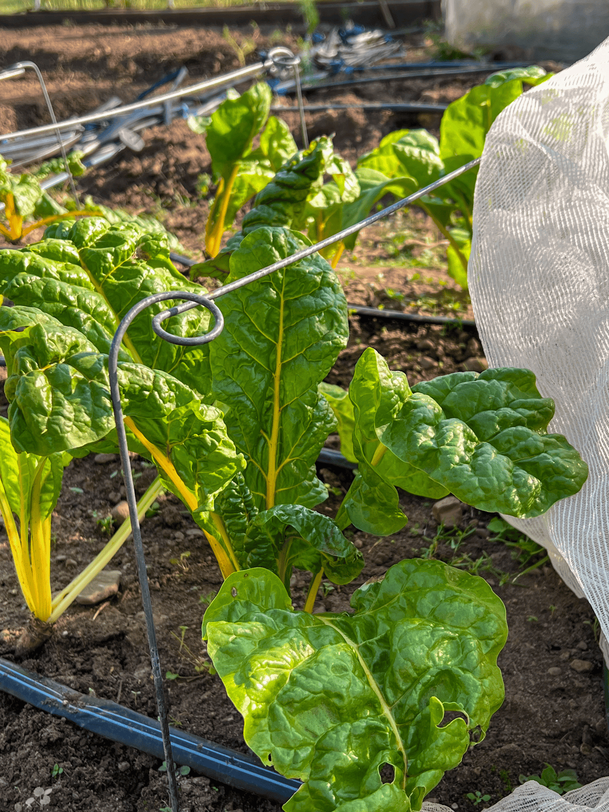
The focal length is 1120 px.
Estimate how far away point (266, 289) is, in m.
1.02
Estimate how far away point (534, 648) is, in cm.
107.0
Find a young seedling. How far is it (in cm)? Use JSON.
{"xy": [554, 779], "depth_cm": 94.9}
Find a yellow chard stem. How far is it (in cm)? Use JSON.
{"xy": [184, 497], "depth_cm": 98.9}
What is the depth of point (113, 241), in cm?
106.0
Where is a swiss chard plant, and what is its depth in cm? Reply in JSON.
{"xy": [451, 157], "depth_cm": 150.2}
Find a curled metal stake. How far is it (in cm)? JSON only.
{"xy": [52, 115], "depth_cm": 167.9}
